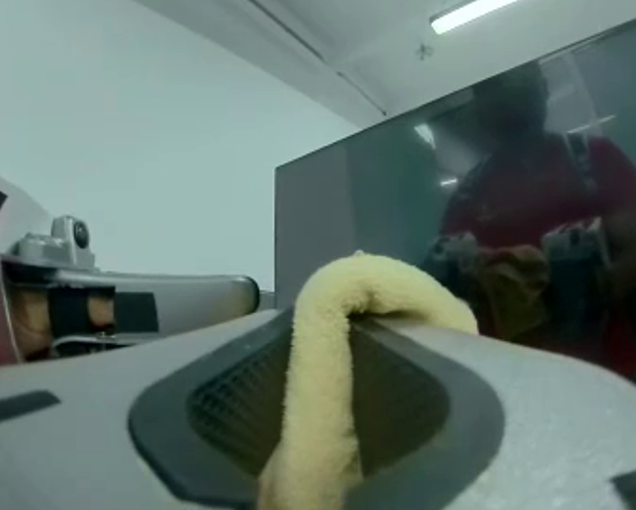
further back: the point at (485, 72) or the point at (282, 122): point at (485, 72)
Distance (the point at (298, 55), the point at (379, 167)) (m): 2.97
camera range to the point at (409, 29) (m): 2.20
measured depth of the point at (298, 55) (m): 2.50
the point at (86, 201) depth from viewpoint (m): 1.07
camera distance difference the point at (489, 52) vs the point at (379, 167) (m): 2.10
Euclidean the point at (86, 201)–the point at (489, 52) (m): 3.92
